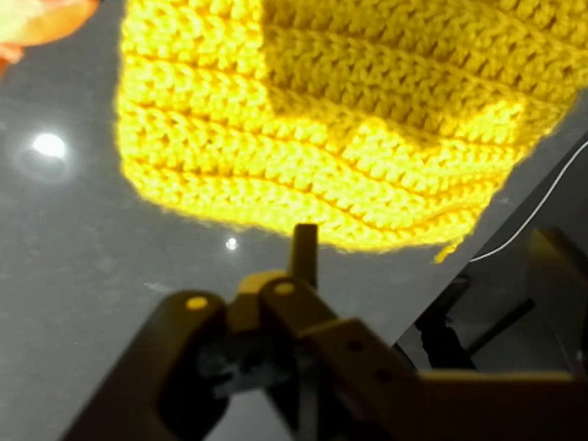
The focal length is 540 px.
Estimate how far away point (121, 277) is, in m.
0.301
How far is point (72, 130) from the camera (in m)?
0.225
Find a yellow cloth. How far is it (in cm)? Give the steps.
Pixel: (357, 68)
Opposite edges: (118, 92), (576, 92)
Apparent size = 576 - 118 = 458 px
Physical size ≈ 16.3 cm
Depth = focal length · physical size / apparent size = 540 · 16.3 / 458 = 19.2 cm
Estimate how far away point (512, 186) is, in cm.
27.9
